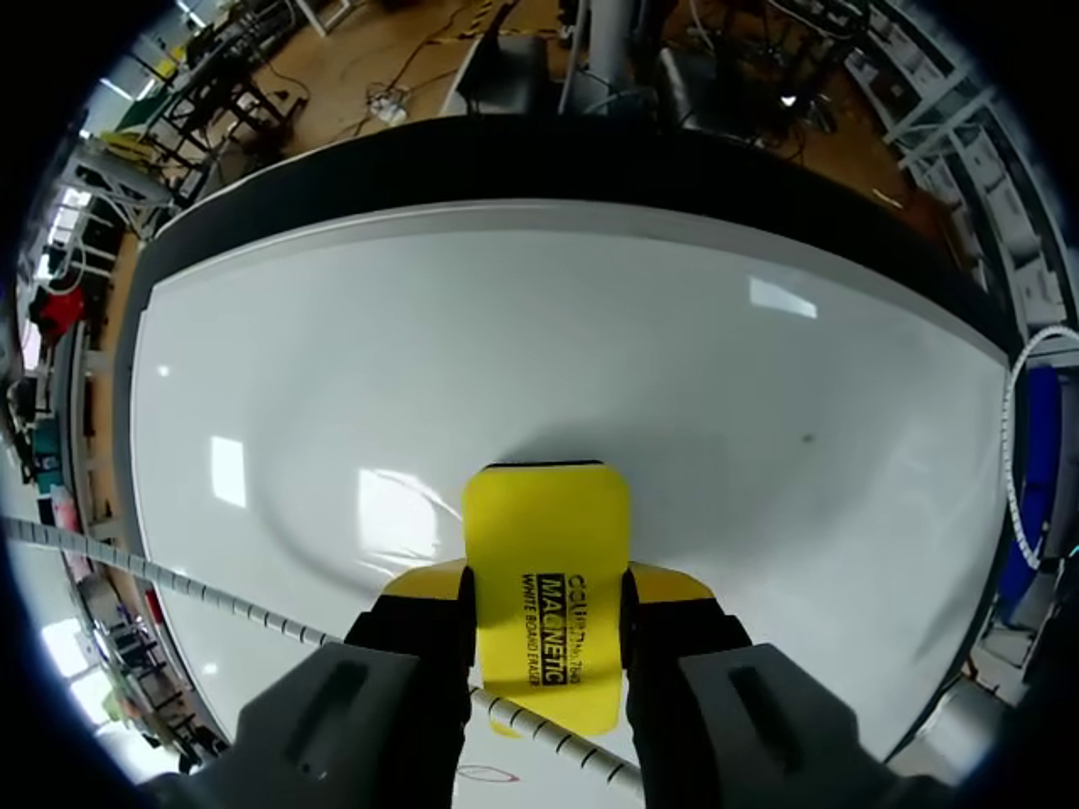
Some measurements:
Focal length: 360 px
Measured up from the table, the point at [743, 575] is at 0 millimeters.
